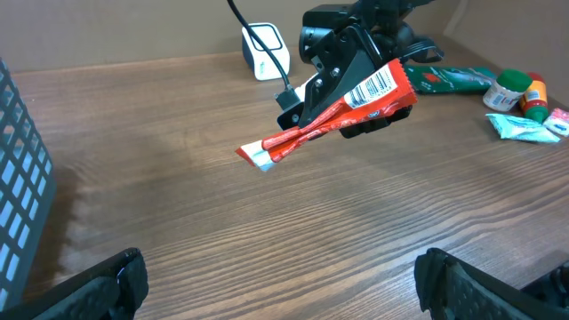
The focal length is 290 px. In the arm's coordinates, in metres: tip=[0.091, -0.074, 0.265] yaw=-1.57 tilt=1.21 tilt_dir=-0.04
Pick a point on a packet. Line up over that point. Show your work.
Packet: at (382, 94)
Spot straight below the gripper: below the picture
Error right in the picture ≈ 0.065 m
Error up in the picture ≈ 0.120 m
Picture right, in the arm's axes = (cos(yaw), sin(yaw)) = (cos(-1.57), sin(-1.57)) = (0.001, -1.000)
Picture up, in the arm's axes = (-sin(yaw), cos(yaw)) = (1.000, 0.001)
Move = error right * picture right + error up * picture up = 0.065 * (0.001, -1.000) + 0.120 * (1.000, 0.001) = (0.120, -0.065) m
Goal = tip + move = (0.091, -0.074) + (0.120, -0.065) = (0.211, -0.139) m
Length of the move = sqrt(0.120^2 + (-0.065)^2) = 0.136 m
Lined up before moving (within 0.02 m)? 0.136 >= 0.02, so no
